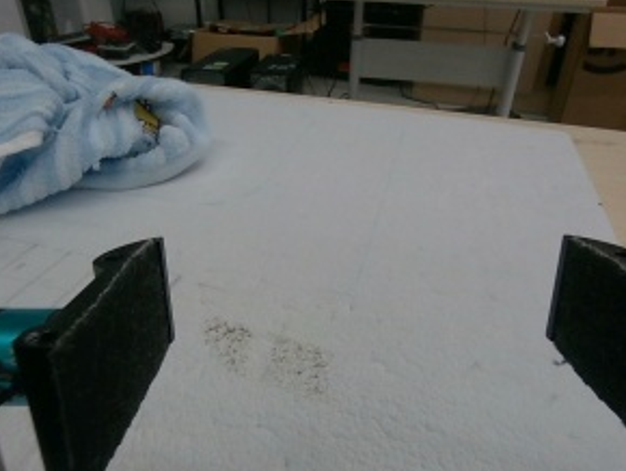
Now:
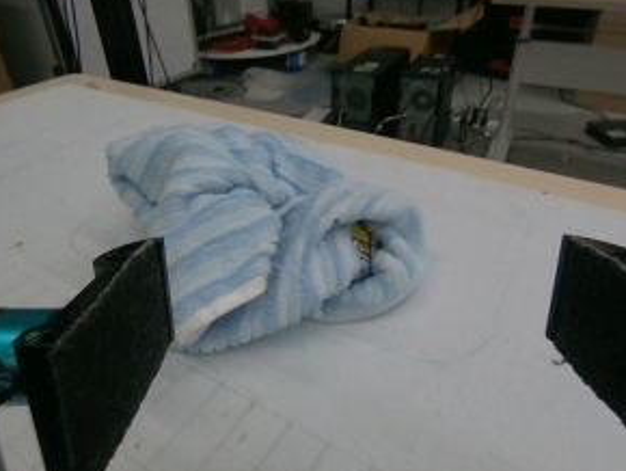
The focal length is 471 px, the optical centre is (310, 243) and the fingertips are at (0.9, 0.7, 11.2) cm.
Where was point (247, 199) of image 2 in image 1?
[22, 76]
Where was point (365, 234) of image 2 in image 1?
[152, 117]
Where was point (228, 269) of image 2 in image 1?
out of view
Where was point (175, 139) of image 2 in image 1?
out of view
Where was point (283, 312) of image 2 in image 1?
[63, 167]
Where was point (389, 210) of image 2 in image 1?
[169, 91]
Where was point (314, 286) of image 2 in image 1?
[91, 143]
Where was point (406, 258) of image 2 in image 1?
[186, 128]
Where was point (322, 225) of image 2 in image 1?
[100, 97]
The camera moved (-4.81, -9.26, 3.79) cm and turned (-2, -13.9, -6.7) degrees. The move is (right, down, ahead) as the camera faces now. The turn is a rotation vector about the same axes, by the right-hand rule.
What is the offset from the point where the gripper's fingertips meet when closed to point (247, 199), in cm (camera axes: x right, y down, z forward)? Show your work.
Same point in image 1: (22, 76)
Lens distortion: small
Corrected for the turn = (22, 76) rotated by (2, 13.9, 6.7) degrees = (178, 52)
Shift in y = 52 − 199 = -147 px
Pixels from centre = 52 − 243 = -191 px
Depth = (focal length × move down − pixels from centre × move ahead) ÷ shift = (471 × (-9.26) − (-191) × 3.79) ÷ (-147) = (-4361.46 − (-723.89)) ÷ (-147) = -3637.57 ÷ (-147) = 24.7 cm
Right of the camera = (x − centre x) × depth ÷ focal length = (247 − 310) × 24.7 ÷ 471 = -3.3 cm
Down from the camera = (y − centre y) × depth ÷ focal length = (199 − 243) × 24.7 ÷ 471 = -2.3 cm
Offset = (right, down, depth) − fingertips = (-3.3, -2.3, 24.7) − (0.9, 0.7, 11.2) = (-4.2, -3.0, 13.5) cm
Would closing now pinch that exact spot? no
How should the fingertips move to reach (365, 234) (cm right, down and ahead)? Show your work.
Same point in image 1: (152, 117)
Lens distortion: small
Corrected for the turn = (152, 117) rotated by (2, 13.9, 6.7) degrees = (286, 95)
Shift in y = 95 − 234 = -139 px
Pixels from centre = 95 − 243 = -148 px
Depth = (focal length × move down − pixels from centre × move ahead) ÷ shift = (471 × (-9.26) − (-148) × 3.79) ÷ (-139) = (-4361.46 − (-560.92)) ÷ (-139) = -3800.54 ÷ (-139) = 27.3 cm
Right of the camera = (x − centre x) × depth ÷ focal length = (365 − 310) × 27.3 ÷ 471 = 3.2 cm
Down from the camera = (y − centre y) × depth ÷ focal length = (234 − 243) × 27.3 ÷ 471 = -0.5 cm
Offset = (right, down, depth) − fingertips = (3.2, -0.5, 27.3) − (0.9, 0.7, 11.2) = (2.3, -1.2, 16.1) cm
Would closing now pinch that exact spot? no
